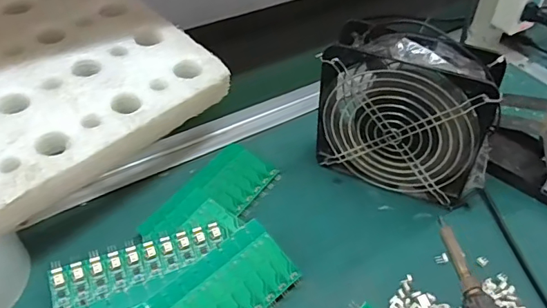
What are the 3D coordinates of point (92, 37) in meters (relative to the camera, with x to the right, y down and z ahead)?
(-0.179, -0.116, 0.477)

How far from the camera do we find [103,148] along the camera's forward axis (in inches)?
15.30

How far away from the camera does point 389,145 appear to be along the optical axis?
426 mm

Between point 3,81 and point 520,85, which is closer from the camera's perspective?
point 3,81

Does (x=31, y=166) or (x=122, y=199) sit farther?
(x=122, y=199)

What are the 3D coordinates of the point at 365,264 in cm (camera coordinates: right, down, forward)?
(8.3, 9.8, 40.8)

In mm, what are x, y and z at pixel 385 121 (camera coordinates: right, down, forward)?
(101, -29, 411)

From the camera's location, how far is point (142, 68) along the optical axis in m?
0.452

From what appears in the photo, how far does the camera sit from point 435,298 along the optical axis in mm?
376

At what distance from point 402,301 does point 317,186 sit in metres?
0.145

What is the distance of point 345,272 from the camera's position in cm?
40.3

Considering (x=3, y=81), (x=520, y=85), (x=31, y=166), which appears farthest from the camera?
(x=520, y=85)

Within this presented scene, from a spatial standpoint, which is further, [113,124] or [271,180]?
[271,180]

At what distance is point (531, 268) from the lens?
1.303 ft

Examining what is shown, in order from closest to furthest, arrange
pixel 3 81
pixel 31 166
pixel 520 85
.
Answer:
pixel 31 166
pixel 3 81
pixel 520 85

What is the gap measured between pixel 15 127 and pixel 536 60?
64.3 centimetres

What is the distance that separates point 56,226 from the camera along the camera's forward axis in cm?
44.8

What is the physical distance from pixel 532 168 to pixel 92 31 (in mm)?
477

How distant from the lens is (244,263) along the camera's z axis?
1.253ft

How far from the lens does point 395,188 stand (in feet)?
1.513

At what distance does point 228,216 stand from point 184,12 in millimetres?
366

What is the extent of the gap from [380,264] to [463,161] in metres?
0.118

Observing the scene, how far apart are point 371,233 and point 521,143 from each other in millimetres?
221
